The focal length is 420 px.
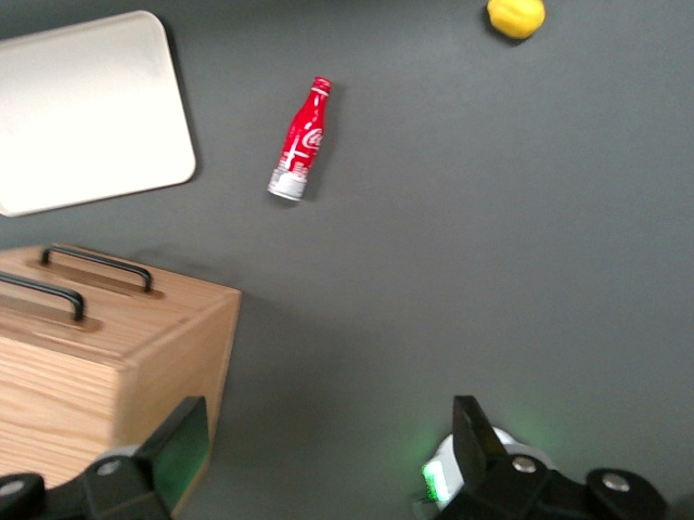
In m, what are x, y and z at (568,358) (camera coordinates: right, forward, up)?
(0.369, 0.707, -0.166)

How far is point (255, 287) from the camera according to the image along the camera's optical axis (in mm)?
719

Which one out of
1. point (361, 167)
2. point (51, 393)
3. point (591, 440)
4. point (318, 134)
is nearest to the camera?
point (51, 393)

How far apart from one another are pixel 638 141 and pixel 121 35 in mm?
833

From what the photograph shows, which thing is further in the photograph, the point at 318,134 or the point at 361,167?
the point at 361,167

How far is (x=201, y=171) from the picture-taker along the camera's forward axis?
2.271 feet

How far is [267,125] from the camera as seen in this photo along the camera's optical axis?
674mm

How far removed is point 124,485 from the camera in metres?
0.092

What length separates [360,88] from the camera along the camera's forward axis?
65.7 centimetres

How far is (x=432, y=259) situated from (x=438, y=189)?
116 millimetres

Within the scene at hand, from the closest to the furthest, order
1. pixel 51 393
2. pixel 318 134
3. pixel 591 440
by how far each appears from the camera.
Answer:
pixel 51 393 → pixel 318 134 → pixel 591 440

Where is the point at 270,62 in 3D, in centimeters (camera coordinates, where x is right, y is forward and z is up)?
(-12.9, 65.8, 31.5)

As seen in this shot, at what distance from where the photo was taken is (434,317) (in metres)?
0.710

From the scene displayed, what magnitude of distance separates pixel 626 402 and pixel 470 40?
2.155ft

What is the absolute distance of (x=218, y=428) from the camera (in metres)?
0.767

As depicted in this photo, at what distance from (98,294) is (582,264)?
72.3cm

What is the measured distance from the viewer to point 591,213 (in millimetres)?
667

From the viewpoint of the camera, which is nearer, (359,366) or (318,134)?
(318,134)

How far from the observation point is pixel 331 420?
750 millimetres

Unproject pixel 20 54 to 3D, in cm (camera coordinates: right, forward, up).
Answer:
(-54.1, 67.7, 33.7)

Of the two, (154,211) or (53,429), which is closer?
(53,429)

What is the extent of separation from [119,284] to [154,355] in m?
0.209

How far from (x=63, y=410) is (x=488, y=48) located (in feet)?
2.350
